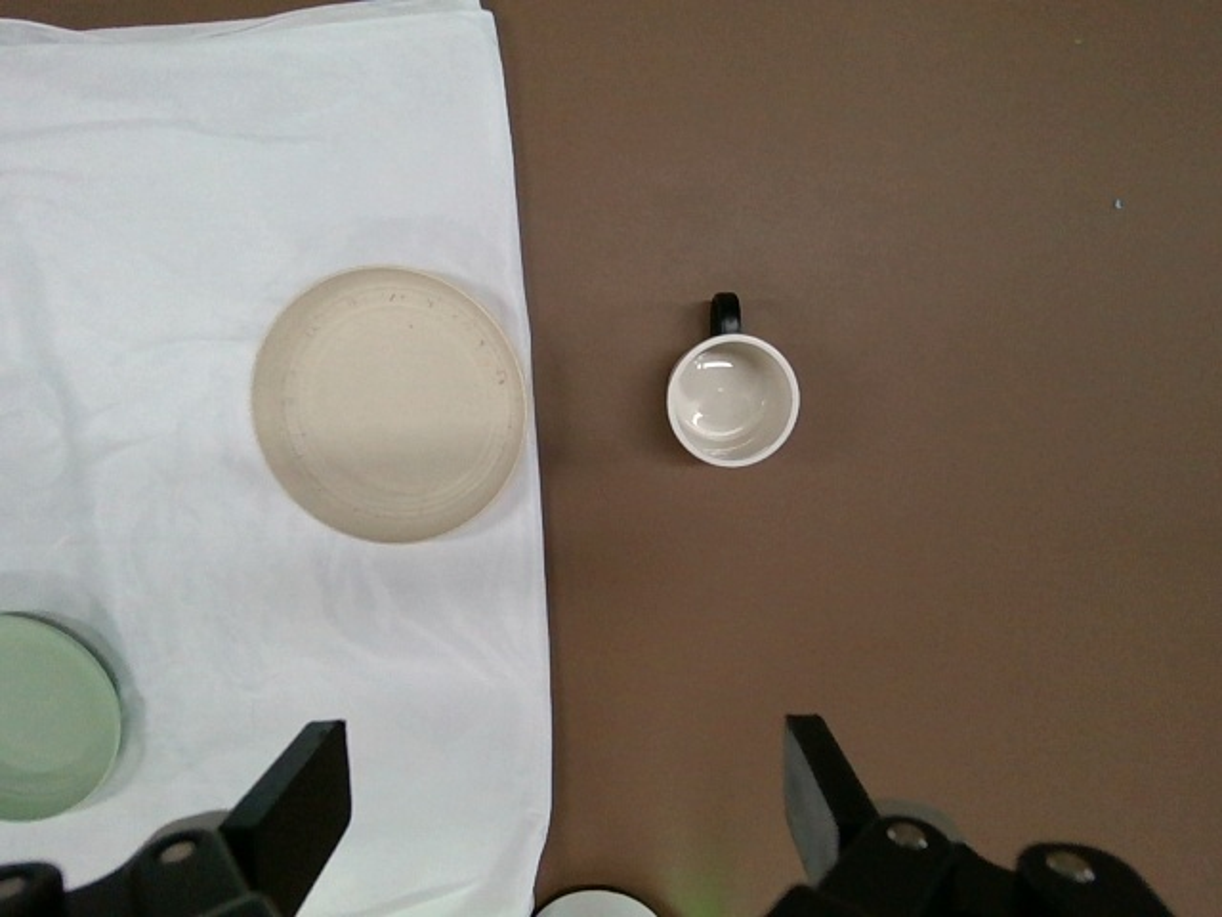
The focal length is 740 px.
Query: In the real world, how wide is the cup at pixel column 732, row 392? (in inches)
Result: roughly 4.2 in
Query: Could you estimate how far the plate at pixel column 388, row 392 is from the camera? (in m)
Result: About 0.612 m from the camera.
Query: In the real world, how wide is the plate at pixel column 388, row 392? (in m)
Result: Maybe 0.223 m.
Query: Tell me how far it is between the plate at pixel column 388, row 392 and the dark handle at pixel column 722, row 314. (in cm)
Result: About 28.0 cm, straight-line.
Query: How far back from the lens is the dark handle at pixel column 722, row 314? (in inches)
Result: Its depth is about 22.6 in.
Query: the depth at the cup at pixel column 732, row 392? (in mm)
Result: The depth is 615 mm.
